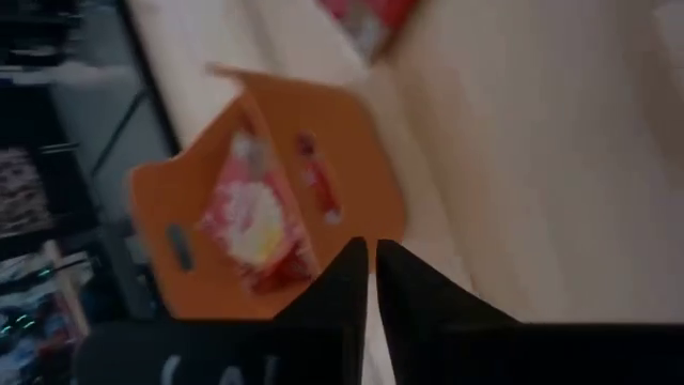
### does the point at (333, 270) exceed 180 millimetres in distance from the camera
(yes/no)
no

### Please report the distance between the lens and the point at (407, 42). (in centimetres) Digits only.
25.5

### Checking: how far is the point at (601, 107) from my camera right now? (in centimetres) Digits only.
19.0

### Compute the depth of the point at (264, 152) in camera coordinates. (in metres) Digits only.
0.289

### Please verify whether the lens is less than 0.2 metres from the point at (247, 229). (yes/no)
no

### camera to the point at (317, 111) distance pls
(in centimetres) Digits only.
24.5

